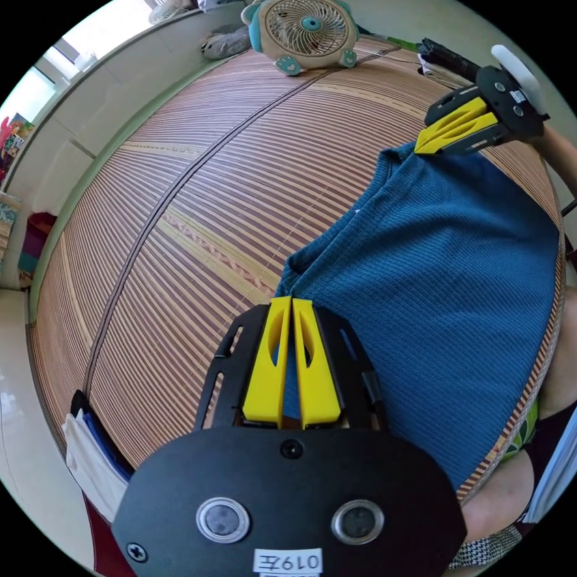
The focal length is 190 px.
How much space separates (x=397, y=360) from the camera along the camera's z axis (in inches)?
6.54

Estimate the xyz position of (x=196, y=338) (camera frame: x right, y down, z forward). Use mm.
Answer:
(-117, 62, 220)

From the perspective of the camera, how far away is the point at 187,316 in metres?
0.229

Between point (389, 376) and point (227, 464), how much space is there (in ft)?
0.583

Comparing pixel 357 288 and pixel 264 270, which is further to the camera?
pixel 264 270

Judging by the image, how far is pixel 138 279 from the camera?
0.265 meters

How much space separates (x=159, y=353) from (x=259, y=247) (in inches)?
8.16

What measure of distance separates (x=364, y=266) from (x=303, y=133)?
0.259 metres

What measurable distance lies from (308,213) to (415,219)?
12.8 centimetres

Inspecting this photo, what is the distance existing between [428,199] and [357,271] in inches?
5.85

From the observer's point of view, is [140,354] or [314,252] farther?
[140,354]

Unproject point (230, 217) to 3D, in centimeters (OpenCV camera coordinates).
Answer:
(-7.8, -9.7, 24.7)

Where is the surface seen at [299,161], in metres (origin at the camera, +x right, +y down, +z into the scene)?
(0.017, -0.190, 0.251)

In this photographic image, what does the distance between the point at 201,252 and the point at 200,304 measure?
0.072 meters

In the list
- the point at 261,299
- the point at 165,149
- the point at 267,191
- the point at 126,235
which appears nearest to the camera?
the point at 261,299

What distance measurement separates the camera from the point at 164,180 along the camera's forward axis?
1.010ft

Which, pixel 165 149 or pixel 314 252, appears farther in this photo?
pixel 165 149

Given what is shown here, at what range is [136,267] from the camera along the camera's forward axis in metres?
0.273

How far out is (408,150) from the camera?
0.215 metres

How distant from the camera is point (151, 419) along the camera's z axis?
21.1 cm

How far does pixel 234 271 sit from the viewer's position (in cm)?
22.8

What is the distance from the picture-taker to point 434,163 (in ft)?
0.668

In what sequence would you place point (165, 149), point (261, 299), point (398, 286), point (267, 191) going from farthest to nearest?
1. point (165, 149)
2. point (267, 191)
3. point (261, 299)
4. point (398, 286)
